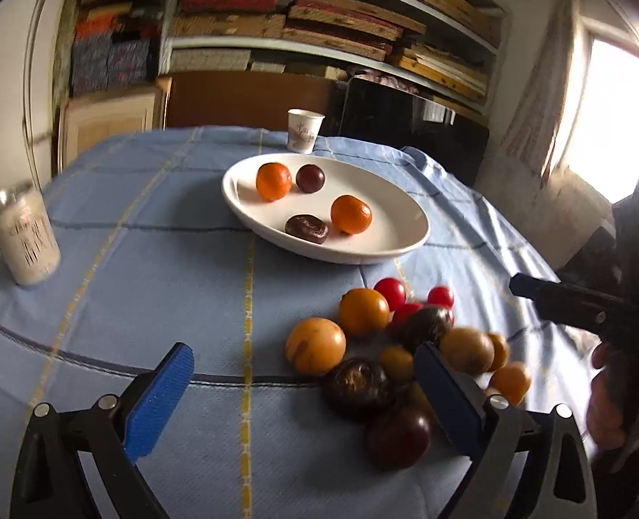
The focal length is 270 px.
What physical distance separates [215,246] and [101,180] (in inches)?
10.39

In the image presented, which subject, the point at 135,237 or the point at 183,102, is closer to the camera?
the point at 135,237

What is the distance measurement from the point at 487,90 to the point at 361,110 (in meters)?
0.964

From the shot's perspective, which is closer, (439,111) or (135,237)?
(135,237)

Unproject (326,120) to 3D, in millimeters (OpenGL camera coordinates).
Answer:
(43, 704, -1243)

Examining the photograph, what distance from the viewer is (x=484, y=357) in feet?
0.465

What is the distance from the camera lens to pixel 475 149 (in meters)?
1.391

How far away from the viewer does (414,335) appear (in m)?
0.176

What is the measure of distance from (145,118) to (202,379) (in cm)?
131.0

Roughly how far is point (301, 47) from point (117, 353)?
1.398 meters

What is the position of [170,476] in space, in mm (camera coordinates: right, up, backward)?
(-79, -117, -94)

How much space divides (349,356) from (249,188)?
0.240 metres

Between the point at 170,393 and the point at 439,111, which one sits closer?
the point at 170,393

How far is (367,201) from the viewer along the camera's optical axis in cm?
38.9

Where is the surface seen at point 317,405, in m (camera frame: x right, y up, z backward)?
(0.000, -0.093, -0.155)

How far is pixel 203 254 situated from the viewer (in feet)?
0.788

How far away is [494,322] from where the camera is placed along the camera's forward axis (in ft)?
0.834

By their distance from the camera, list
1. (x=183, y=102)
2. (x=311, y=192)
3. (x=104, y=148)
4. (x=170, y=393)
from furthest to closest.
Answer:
(x=183, y=102) > (x=104, y=148) > (x=311, y=192) > (x=170, y=393)

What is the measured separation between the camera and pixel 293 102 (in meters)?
1.159

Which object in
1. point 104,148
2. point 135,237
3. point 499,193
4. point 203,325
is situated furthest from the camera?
point 499,193

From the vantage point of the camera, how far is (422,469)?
0.124m

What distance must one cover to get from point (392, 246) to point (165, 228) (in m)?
0.252

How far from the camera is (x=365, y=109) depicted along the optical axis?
1172mm
